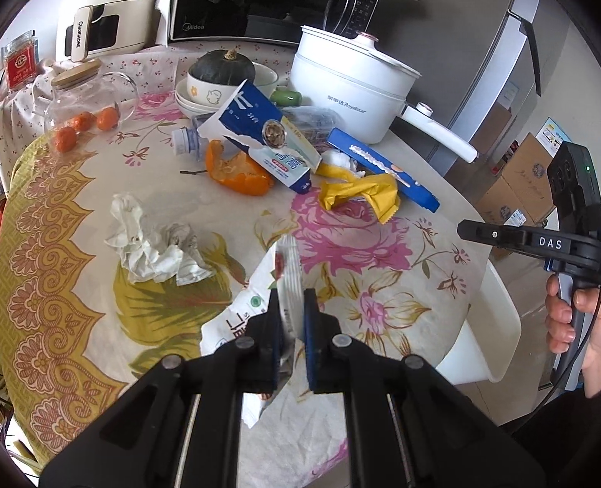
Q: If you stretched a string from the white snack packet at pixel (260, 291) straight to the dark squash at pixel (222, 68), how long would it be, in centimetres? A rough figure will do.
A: roughly 31 centimetres
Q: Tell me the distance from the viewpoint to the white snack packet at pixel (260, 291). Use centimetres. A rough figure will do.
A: roughly 13 centimetres
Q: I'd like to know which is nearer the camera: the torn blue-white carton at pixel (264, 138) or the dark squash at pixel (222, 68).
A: the torn blue-white carton
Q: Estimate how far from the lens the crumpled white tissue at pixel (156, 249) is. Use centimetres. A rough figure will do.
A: roughly 15 centimetres
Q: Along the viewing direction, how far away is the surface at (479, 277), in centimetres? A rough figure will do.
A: roughly 29 centimetres
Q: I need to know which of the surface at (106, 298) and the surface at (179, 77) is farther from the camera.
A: the surface at (179, 77)
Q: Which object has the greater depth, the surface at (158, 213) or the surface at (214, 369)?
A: the surface at (158, 213)
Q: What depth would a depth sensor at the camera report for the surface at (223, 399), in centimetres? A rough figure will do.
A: roughly 5 centimetres
